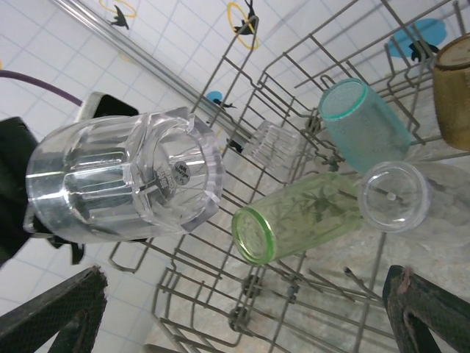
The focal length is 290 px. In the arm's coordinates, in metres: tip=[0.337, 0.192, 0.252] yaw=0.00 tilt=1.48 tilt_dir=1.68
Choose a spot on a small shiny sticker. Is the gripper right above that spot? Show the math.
Small shiny sticker: pixel (181, 173)
Where the gripper would land: below the picture
Offset right in the picture ≈ -0.021 m
Offset up in the picture ≈ 0.065 m
Picture right, in the arm's axes = (cos(yaw), sin(yaw)) = (cos(0.00), sin(0.00)) = (1.000, 0.000)
Picture up, in the arm's axes = (-sin(yaw), cos(yaw)) = (0.000, 1.000)
Move = offset right × picture right + offset up × picture up = -0.021 × (1.000, 0.000) + 0.065 × (0.000, 1.000) = (-0.021, 0.065) m
New position = tip + move = (0.337, 0.192) + (-0.021, 0.065) = (0.316, 0.257) m
Distance to move = √((-0.021)² + 0.065²) = 0.068 m
Lined up (within 0.02 m)? 0.068 ≥ 0.02, so no
